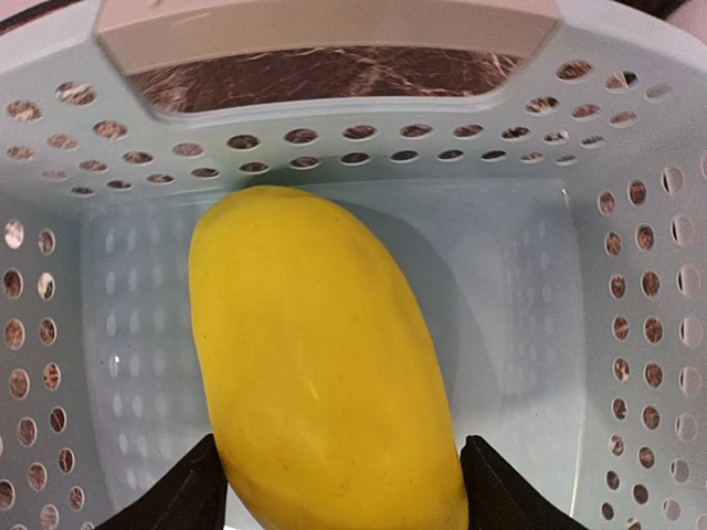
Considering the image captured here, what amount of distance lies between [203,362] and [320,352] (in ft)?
0.106

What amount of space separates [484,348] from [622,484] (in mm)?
79

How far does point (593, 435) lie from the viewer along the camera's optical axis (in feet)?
0.383

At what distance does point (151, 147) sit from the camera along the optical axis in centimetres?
8.4

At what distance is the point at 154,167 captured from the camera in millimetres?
94

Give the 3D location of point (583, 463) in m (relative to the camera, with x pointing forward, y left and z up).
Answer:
(0.120, -0.099, -0.081)

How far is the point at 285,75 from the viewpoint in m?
0.070

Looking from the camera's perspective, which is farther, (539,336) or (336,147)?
(539,336)

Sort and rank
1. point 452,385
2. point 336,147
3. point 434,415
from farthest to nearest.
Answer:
point 452,385 → point 336,147 → point 434,415

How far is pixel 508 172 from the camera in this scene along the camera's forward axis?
12.3cm

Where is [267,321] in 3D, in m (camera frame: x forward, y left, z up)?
(0.077, 0.016, -0.012)

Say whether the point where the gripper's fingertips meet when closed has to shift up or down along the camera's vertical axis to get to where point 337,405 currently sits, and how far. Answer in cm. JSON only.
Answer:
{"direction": "up", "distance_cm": 2.4}

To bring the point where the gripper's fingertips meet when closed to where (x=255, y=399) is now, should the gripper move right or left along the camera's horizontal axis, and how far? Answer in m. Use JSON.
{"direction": "left", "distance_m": 0.019}

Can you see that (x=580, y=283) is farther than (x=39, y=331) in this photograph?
Yes

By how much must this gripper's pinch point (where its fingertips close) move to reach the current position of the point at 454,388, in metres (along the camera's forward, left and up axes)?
(0.029, -0.038, 0.010)

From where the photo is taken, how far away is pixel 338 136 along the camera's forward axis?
93mm

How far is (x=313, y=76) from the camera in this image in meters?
0.072

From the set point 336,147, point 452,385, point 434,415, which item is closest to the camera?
point 434,415

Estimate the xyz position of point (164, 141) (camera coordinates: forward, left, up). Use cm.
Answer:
(8.2, 4.4, 3.0)

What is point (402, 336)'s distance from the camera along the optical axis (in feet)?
0.266

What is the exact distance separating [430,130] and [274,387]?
73 mm

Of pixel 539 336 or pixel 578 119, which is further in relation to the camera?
pixel 539 336

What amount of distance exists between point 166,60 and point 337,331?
6.2 cm

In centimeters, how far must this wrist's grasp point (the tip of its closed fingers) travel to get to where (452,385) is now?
4.8

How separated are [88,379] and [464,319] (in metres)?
0.138

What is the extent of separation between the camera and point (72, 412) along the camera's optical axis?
101 mm

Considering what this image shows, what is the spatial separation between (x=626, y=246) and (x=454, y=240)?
62 mm
